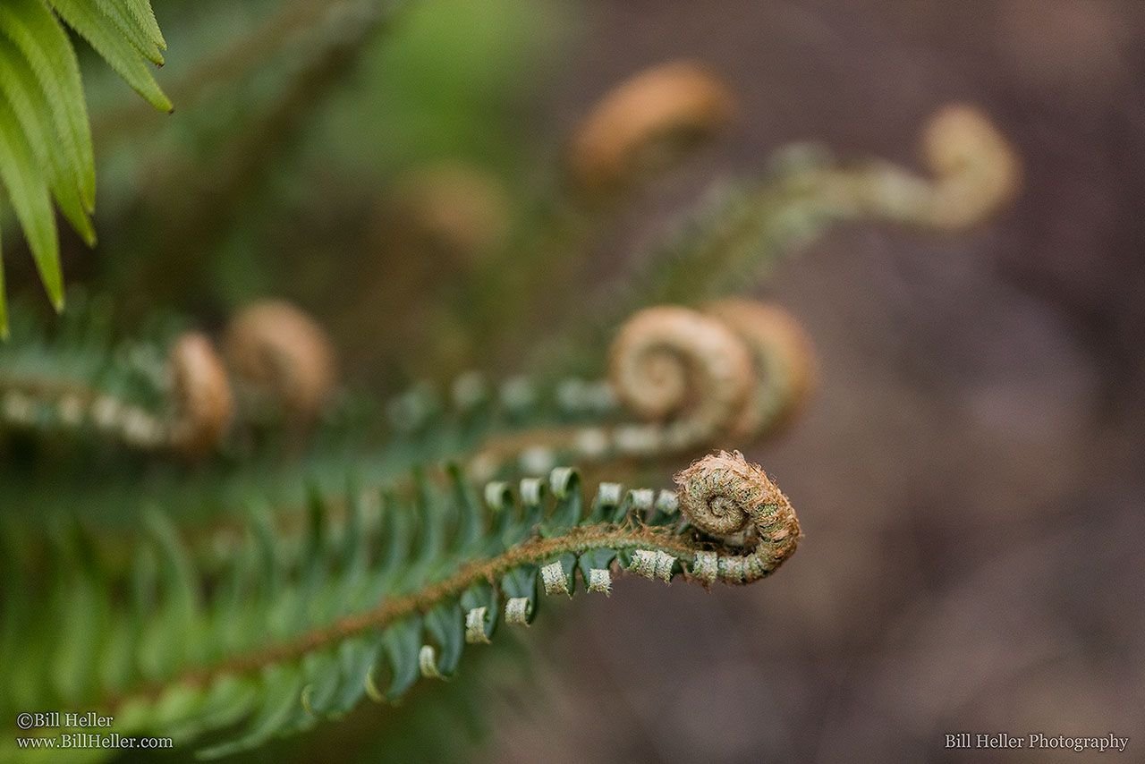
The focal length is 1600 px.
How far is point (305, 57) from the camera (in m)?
0.287
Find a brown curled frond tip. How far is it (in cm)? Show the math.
Pixel: (648, 125)
Endpoints: (571, 172), (720, 80)
Span in pixels = √((720 - 571)² + (172 - 80)²) = 175 px
Real span ≈ 3.4 cm
Distance = focal length · real span / span in pixels = 1600 · 3.4 / 175 = 31.1 cm
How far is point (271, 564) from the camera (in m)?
0.255
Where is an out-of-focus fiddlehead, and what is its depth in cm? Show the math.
Pixel: (809, 212)
Endpoints: (540, 356), (1008, 143)
Span in pixels = √((1008 - 540)² + (356 - 143)²) = 514 px
Real span ≈ 9.4 cm
Distance = focal length · real span / span in pixels = 1600 · 9.4 / 514 = 29.3 cm
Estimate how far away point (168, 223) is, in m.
0.315
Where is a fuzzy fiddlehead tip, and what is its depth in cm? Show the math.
Pixel: (682, 370)
Endpoints: (616, 337), (743, 403)
Span in pixels = √((743 - 616)² + (403 - 337)²) = 143 px
Real span ≈ 2.3 cm
Distance = focal length · real span / span in pixels = 1600 · 2.3 / 143 = 25.7 cm
